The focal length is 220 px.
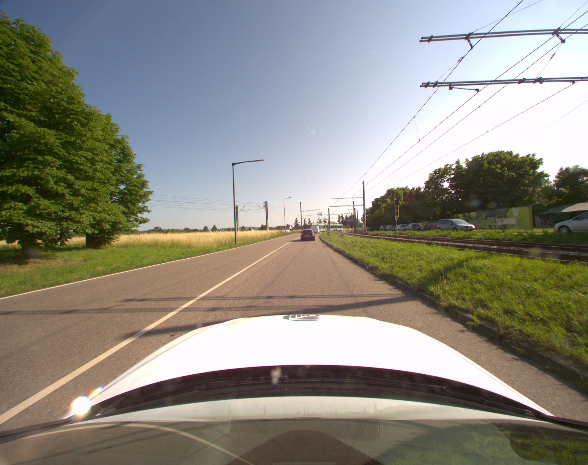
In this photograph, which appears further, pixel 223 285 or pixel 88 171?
pixel 88 171

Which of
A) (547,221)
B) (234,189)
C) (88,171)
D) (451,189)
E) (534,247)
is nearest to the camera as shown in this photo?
(534,247)

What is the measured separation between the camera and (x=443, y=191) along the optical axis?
4873cm

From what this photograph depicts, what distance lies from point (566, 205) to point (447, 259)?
5176cm

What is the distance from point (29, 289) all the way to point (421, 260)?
11197 millimetres

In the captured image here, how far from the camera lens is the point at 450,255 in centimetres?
593

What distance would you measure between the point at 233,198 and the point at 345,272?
1827cm

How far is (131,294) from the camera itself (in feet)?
18.0

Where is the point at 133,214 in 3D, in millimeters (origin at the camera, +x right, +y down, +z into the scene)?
(-13430, -1311, 17984)

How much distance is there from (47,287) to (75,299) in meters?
2.53

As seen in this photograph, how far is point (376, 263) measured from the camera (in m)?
7.84

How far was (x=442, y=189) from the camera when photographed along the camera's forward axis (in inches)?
1802

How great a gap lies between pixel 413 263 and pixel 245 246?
16.7m

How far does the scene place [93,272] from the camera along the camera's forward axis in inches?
328

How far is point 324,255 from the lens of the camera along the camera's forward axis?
40.8 ft

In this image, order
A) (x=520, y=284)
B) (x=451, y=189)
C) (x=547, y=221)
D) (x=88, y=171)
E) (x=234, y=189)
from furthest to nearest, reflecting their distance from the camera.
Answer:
(x=451, y=189), (x=547, y=221), (x=234, y=189), (x=88, y=171), (x=520, y=284)

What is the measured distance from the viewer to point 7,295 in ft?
18.7

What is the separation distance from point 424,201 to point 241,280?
55.4 metres

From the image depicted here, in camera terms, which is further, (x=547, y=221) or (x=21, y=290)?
(x=547, y=221)

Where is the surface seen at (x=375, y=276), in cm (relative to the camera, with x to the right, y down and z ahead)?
(242, 141, 690)

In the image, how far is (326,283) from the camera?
240 inches

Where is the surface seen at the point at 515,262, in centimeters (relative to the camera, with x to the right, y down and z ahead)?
(442, 63, 446)
